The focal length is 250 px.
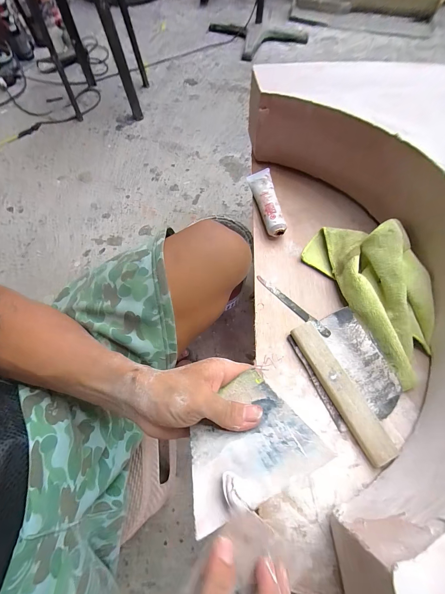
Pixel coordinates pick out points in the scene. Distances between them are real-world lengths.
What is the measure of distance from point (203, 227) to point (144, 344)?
0.574ft

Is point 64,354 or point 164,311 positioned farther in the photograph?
point 164,311

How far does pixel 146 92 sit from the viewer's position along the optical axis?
1.09 metres

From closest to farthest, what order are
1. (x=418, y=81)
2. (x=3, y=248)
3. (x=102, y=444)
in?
1. (x=102, y=444)
2. (x=418, y=81)
3. (x=3, y=248)

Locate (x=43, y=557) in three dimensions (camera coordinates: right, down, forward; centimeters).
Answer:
(-16.5, 24.0, 22.7)

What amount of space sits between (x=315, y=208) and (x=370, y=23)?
171.6 cm

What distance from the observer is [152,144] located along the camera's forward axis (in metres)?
0.96

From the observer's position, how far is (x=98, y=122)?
1.01 m

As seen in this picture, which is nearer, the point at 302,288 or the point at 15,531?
the point at 15,531

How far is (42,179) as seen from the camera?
0.90 metres

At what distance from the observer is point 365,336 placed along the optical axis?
0.37 m

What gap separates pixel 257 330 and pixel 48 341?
0.913 feet

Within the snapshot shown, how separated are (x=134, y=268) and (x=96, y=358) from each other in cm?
11.9

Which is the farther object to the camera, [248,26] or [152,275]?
[248,26]

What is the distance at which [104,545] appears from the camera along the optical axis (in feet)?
1.04

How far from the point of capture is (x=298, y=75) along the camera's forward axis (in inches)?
17.92

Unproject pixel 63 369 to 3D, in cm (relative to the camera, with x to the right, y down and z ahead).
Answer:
(-16.4, 7.4, 25.4)

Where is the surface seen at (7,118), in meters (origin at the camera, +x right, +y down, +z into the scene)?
(-0.925, -0.766, 1.063)

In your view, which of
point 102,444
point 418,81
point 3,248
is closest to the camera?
point 102,444

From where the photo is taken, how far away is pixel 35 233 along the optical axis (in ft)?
2.63

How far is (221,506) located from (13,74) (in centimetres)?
182.7

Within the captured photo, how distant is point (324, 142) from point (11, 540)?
0.66 meters

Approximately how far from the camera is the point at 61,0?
3.010ft
